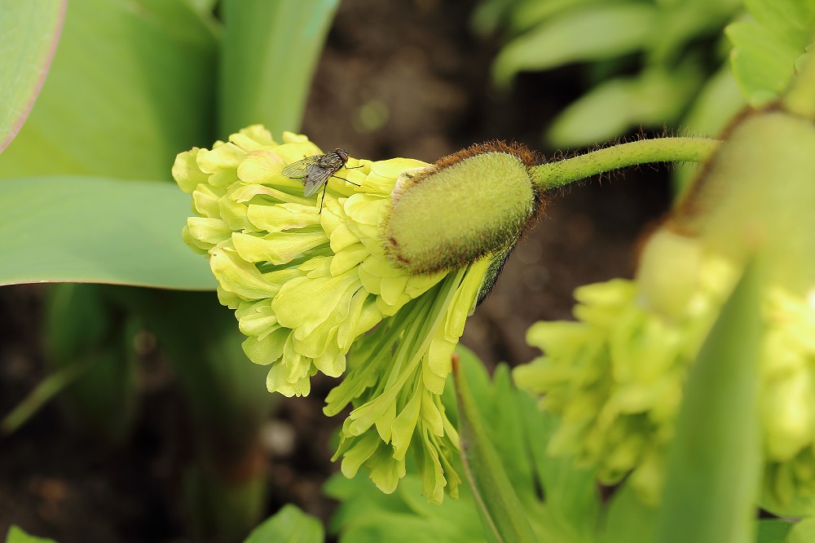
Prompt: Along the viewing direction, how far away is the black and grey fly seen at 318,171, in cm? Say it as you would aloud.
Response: Thirteen centimetres

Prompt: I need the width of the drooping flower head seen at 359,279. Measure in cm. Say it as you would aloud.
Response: Five centimetres

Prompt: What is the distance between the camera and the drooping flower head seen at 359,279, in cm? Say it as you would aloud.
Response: Thirteen centimetres

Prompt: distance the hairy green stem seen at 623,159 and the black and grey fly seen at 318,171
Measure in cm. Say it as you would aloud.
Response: Three centimetres

